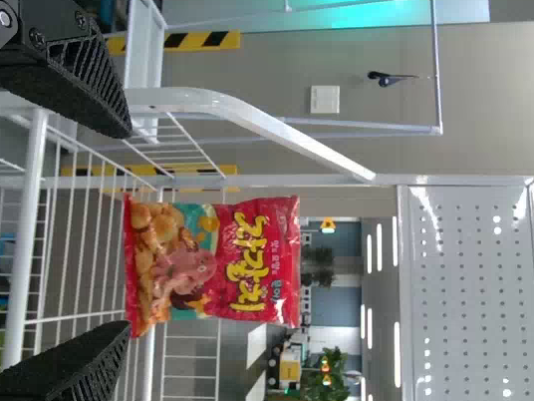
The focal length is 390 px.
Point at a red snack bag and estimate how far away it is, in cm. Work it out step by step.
Location: (202, 261)
Edges: (127, 266), (299, 266)
Size in the image = 299 − 127 = 172 px
True size ≈ 21.6 cm
Distance from the camera = focal length × true size / size in the image = 390 × 21.6 / 172 = 49.0 cm
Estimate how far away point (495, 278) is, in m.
0.515
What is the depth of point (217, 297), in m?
0.483
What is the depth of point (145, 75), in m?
1.510
